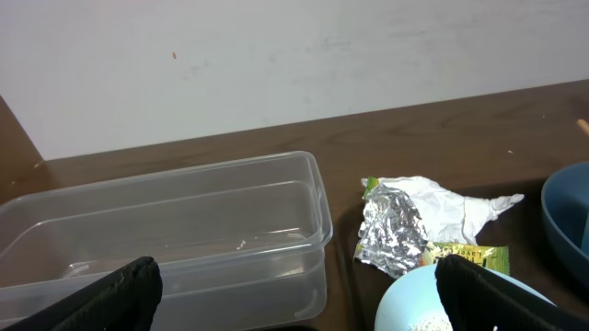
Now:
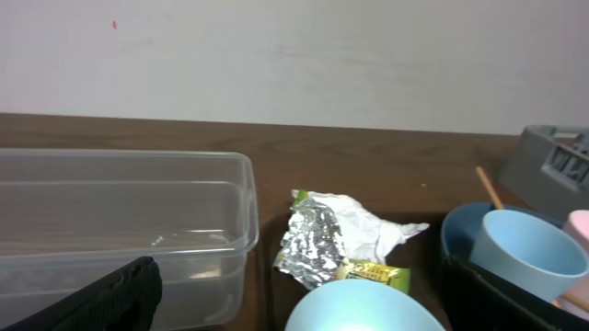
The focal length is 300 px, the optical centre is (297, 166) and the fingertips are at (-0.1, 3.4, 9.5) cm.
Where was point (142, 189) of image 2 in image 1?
[219, 199]
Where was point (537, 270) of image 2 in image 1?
out of view
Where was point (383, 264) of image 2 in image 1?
[474, 244]
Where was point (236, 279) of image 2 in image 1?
[318, 274]
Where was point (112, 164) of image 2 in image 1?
[190, 180]
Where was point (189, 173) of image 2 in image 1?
[258, 178]
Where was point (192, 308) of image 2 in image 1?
[282, 305]
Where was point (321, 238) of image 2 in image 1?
[399, 224]
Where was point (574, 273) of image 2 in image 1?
out of view
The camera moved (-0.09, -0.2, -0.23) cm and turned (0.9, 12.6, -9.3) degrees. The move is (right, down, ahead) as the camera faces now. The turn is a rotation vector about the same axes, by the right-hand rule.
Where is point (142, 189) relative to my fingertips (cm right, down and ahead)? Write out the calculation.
Same point in image 1: (219, 199)
Lens distortion: small
With the camera's turn undone = (219, 199) rotated by (-0.9, -12.6, 9.3) degrees = (138, 187)
Disparity in x = 138 - 142 = -4 px, too small to triangulate
Depth by eye ≈ 30.0 cm
Right of the camera ≈ -15.7 cm
Down from the camera ≈ 2.4 cm
Offset = (right, down, depth) - fingertips = (-15.7, 2.4, 30.0) - (-0.1, 3.4, 9.5) = (-15.6, -1.0, 20.5) cm
Is that point where the fingertips would close? no
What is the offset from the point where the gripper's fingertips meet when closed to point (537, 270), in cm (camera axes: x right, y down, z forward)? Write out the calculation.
Same point in image 1: out of view, so can't triangulate
Depth by eye ≈ 21.8 cm
Right of the camera ≈ 17.7 cm
Down from the camera ≈ 7.7 cm
Offset = (right, down, depth) - fingertips = (17.7, 7.7, 21.8) - (-0.1, 3.4, 9.5) = (17.8, 4.3, 12.3) cm
Is that point where the fingertips would close? no
